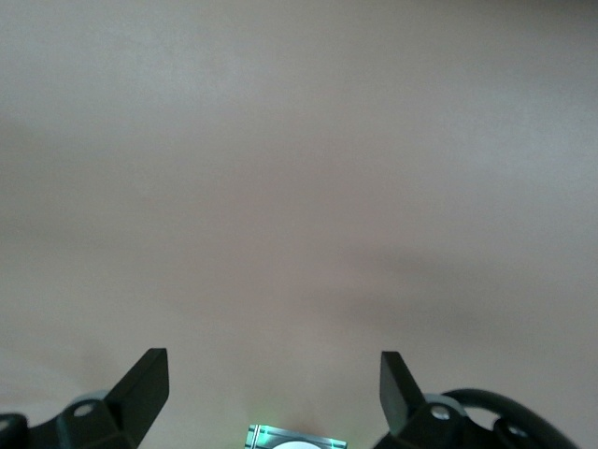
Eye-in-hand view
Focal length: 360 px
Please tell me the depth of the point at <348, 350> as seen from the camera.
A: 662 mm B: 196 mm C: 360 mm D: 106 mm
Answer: A
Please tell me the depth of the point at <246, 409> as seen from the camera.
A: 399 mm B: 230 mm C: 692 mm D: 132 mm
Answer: C
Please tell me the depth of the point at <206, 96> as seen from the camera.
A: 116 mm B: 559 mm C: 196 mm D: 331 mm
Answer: B
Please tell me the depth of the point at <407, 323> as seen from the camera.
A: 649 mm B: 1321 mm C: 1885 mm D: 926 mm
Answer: A
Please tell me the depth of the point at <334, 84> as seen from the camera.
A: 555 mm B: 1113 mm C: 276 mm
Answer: A
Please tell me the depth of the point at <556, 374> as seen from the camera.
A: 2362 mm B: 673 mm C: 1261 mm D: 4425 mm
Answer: B
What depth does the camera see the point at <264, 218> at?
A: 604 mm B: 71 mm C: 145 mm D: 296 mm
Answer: A
